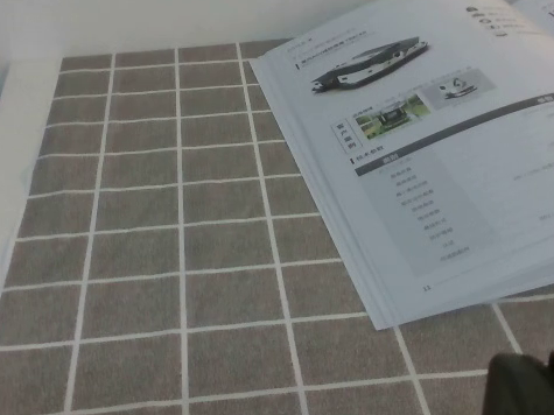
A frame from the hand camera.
The depth of the surface at <415, 203> is 39.5 cm.
Relative to the camera, the surface at <521, 351> sits at a depth of 33.1 cm.
From the viewpoint of this photo, the surface at <30, 198> is 42.5 cm away.
In this image, the depth of the surface at <525, 230> is roughly 35.8 cm.
